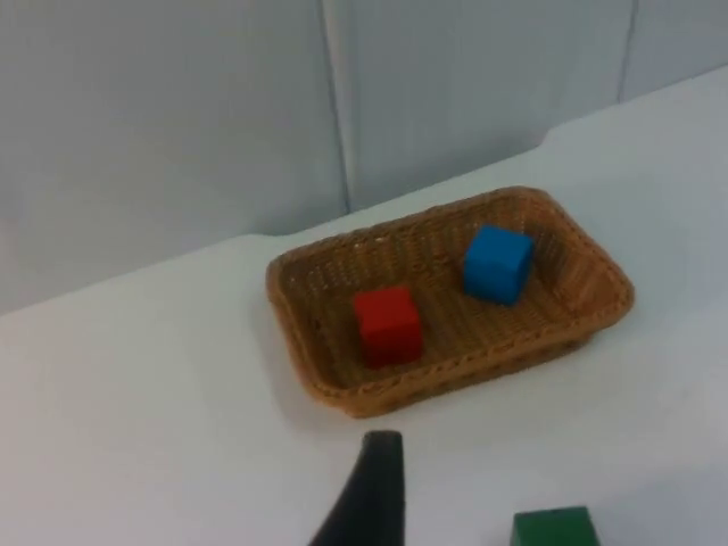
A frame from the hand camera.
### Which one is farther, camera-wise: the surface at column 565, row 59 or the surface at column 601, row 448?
the surface at column 565, row 59

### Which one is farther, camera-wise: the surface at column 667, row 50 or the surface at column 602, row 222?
the surface at column 667, row 50

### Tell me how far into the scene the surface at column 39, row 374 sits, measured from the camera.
approximately 650 mm

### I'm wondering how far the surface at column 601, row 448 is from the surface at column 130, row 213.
approximately 493 mm

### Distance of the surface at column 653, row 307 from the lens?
approximately 663 mm

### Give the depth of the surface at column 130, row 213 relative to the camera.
approximately 706 mm

